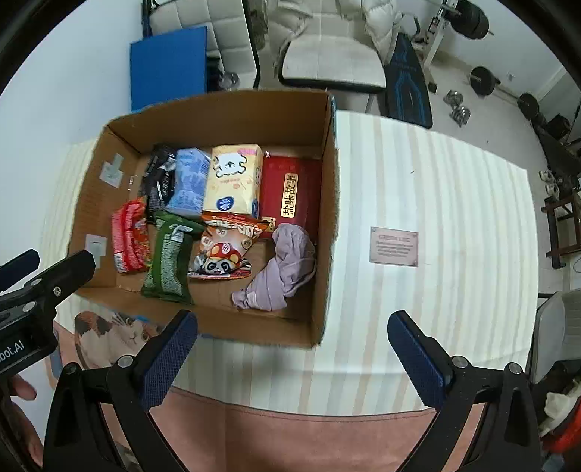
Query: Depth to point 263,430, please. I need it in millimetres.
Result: 250 mm.
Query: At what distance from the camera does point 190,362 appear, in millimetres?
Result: 276 mm.
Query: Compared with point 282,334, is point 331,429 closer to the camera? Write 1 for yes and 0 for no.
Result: 0
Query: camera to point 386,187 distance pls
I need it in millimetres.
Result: 310 mm.
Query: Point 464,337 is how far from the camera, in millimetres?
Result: 260 mm.
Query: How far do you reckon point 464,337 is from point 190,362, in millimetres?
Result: 422 mm.
